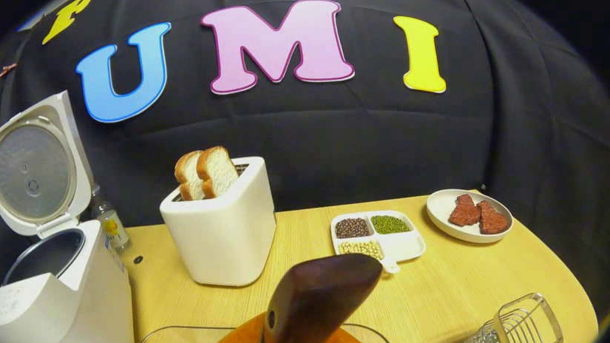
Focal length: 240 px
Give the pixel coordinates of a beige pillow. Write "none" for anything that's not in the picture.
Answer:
none
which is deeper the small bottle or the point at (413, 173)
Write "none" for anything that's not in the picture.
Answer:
point at (413, 173)
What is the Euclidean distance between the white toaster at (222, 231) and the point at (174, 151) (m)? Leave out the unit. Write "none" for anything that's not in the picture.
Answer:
0.373
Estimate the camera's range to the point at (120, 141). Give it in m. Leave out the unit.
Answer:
0.476
